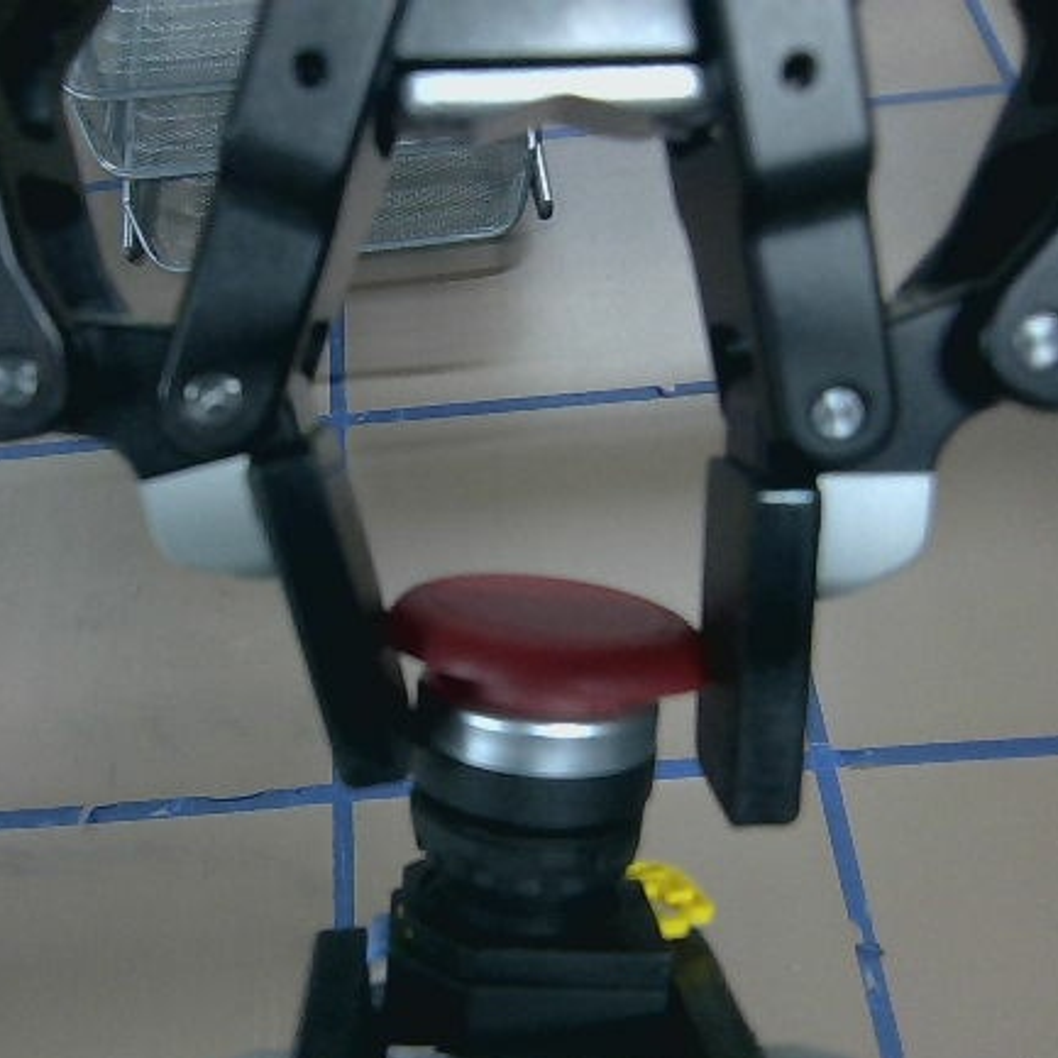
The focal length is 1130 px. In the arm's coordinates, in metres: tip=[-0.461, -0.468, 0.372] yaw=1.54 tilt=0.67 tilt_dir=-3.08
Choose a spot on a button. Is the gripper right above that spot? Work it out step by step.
Button: at (546, 641)
Going straight down, the gripper lands at: (505, 997)
Offset right in the image: about 0.007 m
Offset up in the image: about 0.028 m
Image right, in the arm's axes = (cos(yaw), sin(yaw)) = (cos(1.54), sin(1.54)) = (0.031, 1.000)
Image up, in the arm's axes = (-sin(yaw), cos(yaw)) = (-1.000, 0.031)
Move = offset right * image right + offset up * image up = 0.007 * (0.031, 1.000) + 0.028 * (-1.000, 0.031) = (-0.028, 0.008) m
New position = tip + move = (-0.461, -0.468) + (-0.028, 0.008) = (-0.489, -0.460) m
Length of the move = sqrt((-0.028)^2 + 0.008^2) = 0.029 m
Lined up (within 0.02 m)? 0.029 >= 0.02, so no
